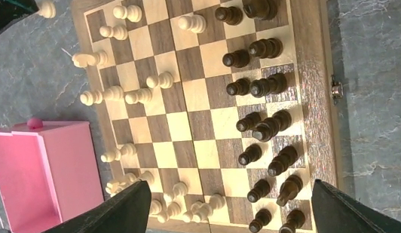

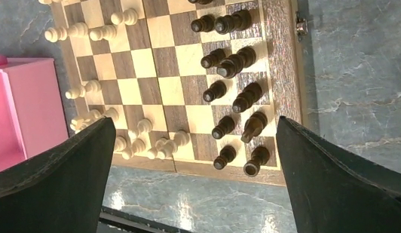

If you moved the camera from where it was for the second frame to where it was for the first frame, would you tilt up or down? up
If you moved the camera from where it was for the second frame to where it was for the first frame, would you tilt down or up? up
